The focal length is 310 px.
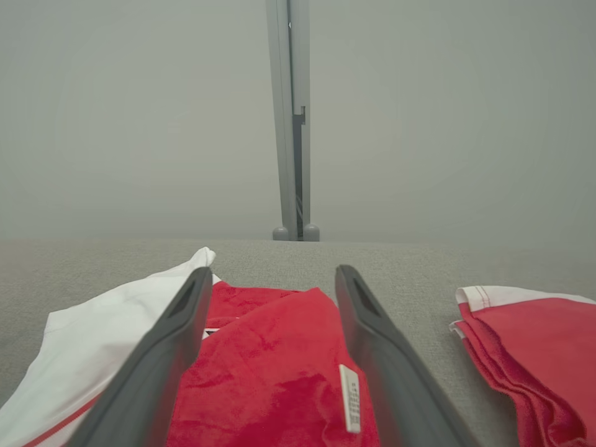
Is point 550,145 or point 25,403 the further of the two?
point 550,145

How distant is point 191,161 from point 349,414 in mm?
653

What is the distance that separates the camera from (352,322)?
0.277 feet

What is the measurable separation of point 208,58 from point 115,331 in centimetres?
55.7

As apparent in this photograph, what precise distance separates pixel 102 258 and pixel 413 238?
63.5 centimetres

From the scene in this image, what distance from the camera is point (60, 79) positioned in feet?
2.030

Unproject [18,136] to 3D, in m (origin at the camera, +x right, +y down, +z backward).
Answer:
(-0.670, -0.211, -0.682)

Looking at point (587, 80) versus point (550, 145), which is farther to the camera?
point (550, 145)

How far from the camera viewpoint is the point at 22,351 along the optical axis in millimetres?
243

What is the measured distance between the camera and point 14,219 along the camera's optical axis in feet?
2.610

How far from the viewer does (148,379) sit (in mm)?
59

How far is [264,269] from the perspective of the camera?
364 millimetres

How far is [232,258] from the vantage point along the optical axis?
39.1 centimetres

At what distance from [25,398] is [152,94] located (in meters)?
0.610

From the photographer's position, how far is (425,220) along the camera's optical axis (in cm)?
71.4

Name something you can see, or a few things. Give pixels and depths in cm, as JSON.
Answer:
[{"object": "grey post", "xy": [285, 118], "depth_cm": 63.5}]

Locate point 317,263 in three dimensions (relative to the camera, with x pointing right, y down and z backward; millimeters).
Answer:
(23, 50, -381)

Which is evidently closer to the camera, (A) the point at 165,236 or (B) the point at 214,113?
(B) the point at 214,113
